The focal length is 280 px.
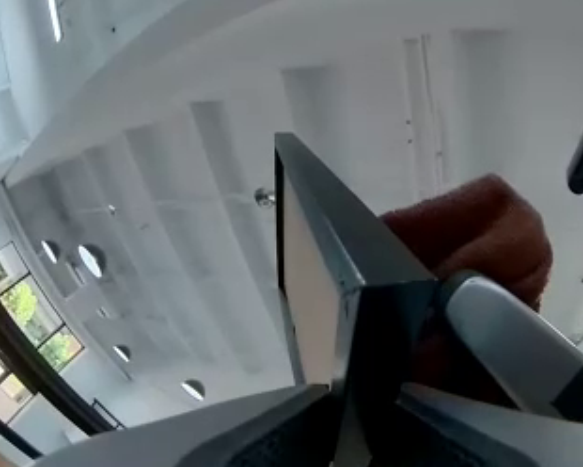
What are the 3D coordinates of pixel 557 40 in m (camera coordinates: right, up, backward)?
(2.000, 1.607, -1.410)

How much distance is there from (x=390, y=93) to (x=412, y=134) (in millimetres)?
454

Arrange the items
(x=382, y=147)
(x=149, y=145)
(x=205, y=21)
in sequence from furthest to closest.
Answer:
(x=149, y=145) > (x=382, y=147) > (x=205, y=21)

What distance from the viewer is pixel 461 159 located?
2.28 m

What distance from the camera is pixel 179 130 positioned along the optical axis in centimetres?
408.3

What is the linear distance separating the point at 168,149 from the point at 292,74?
97.60 inches

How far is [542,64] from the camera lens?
61.71 inches

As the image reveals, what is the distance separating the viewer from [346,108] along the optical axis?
273.7 cm

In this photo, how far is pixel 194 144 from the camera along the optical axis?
4046mm

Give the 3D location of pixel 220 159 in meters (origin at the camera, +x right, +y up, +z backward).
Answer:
(-1.000, 1.036, -4.007)

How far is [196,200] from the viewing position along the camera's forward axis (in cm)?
450.8

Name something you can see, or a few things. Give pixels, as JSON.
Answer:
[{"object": "cloth", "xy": [478, 240]}]

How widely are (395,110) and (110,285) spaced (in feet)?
25.25

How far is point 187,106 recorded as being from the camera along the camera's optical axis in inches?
148.99

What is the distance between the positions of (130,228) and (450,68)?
6.07 meters

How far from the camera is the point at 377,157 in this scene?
2.80m

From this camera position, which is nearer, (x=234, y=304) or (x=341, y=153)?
(x=341, y=153)

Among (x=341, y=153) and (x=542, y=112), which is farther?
(x=341, y=153)
